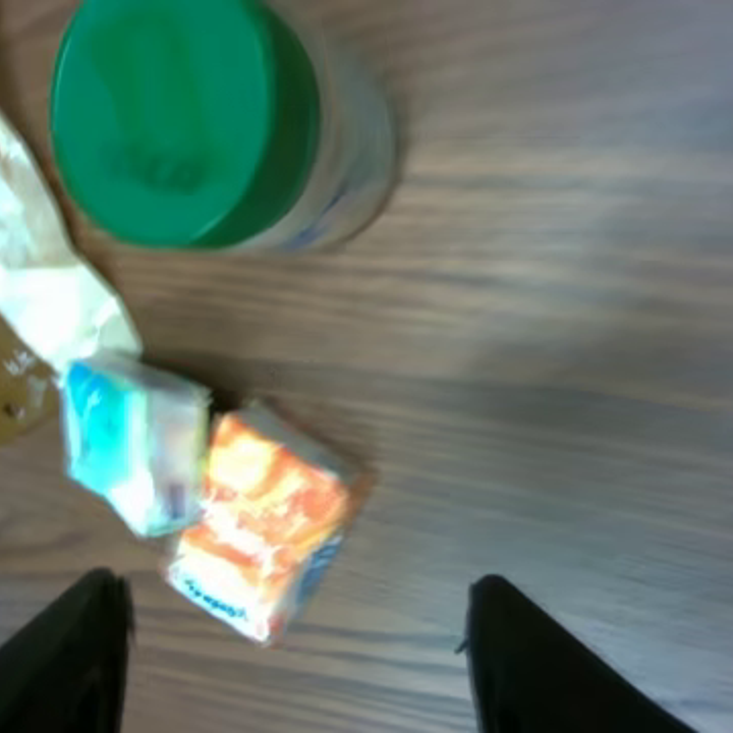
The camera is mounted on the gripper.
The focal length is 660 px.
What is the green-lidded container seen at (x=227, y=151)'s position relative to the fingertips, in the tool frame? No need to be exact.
left: 2 centimeters, up: 5 centimeters, forward: 8 centimeters
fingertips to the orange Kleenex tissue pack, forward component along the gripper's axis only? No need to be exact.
11 centimeters
